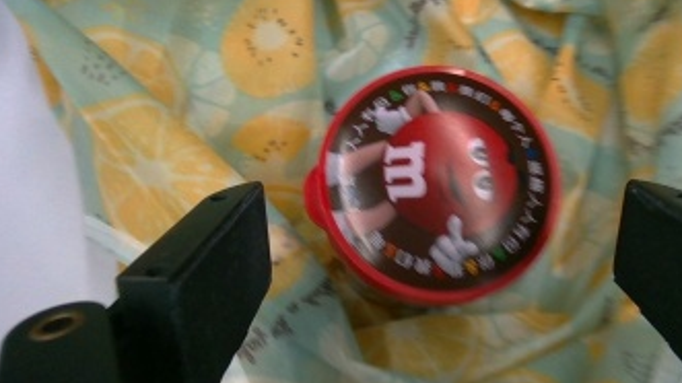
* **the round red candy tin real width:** 6.4 centimeters
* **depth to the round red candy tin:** 11.8 centimeters
